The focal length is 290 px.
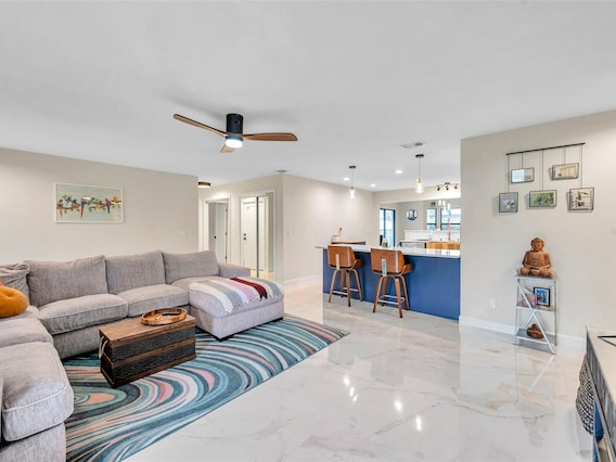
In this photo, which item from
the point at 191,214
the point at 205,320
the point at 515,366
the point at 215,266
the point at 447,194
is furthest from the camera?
the point at 447,194

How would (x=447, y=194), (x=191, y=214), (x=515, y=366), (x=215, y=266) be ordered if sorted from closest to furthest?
(x=515, y=366) → (x=215, y=266) → (x=191, y=214) → (x=447, y=194)

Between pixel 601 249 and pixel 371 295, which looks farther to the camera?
pixel 371 295

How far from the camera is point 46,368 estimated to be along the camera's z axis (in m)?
1.49

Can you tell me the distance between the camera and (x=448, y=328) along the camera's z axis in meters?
3.54

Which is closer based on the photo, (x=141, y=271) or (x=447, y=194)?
(x=141, y=271)

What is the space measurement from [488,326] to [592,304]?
96 centimetres

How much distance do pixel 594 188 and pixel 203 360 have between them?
405 cm

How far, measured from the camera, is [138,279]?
11.5ft

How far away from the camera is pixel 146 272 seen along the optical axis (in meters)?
3.60

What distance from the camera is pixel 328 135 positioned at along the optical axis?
11.1 ft

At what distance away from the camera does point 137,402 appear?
1.98 metres

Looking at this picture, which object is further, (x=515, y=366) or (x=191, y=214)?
(x=191, y=214)

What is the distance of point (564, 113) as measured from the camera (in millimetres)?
2777

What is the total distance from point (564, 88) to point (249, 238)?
19.2 feet

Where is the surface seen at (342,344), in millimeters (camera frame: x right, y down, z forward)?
(355, 1194, 3022)

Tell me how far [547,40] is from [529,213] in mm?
2005

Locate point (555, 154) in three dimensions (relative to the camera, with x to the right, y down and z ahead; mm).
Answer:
(2538, -785, 2988)

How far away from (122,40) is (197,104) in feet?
2.81

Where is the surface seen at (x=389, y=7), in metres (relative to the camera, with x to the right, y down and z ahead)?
(0.40, -1.10, 1.42)

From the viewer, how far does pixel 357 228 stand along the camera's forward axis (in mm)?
7924

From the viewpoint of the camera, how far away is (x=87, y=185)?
4.56 meters

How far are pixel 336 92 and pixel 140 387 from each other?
277cm
